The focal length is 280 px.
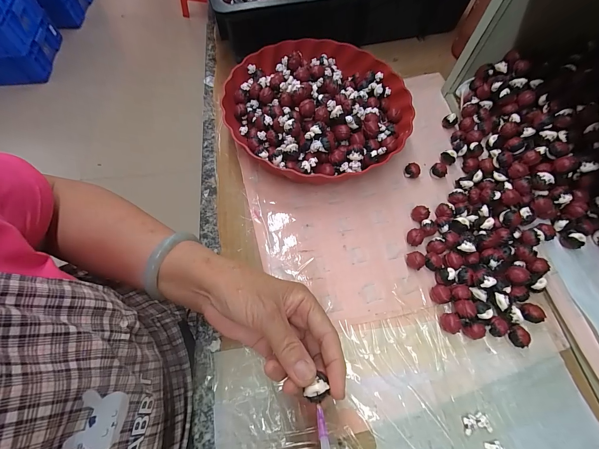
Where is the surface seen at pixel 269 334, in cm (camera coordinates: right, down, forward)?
(-2.2, 8.2, 20.7)

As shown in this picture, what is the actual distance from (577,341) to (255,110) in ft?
1.492

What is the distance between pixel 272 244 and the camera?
0.327 metres

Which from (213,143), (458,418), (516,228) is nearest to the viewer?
(458,418)

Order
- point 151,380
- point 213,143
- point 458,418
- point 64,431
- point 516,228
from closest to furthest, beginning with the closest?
point 64,431
point 151,380
point 458,418
point 516,228
point 213,143

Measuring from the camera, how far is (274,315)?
20.9cm

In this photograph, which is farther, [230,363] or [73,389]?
[230,363]

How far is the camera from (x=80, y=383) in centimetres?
16.8

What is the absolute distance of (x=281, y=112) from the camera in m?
0.356

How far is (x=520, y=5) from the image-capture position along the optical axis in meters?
0.341

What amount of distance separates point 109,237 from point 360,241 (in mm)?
259

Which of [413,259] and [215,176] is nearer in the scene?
[413,259]

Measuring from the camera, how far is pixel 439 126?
43.0 cm

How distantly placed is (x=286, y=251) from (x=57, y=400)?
0.217 meters

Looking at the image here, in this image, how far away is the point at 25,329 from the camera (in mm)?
160

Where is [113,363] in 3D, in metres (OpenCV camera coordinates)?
(-0.127, 0.094, 0.191)

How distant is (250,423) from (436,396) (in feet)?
0.574

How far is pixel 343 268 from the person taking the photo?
317 mm

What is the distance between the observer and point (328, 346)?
214 mm

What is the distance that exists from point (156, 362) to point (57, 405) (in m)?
0.081

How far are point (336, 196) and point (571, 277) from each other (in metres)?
0.273

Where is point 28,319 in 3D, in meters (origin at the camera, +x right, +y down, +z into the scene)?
(-0.157, 0.055, 0.163)

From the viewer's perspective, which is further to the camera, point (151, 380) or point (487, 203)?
point (487, 203)
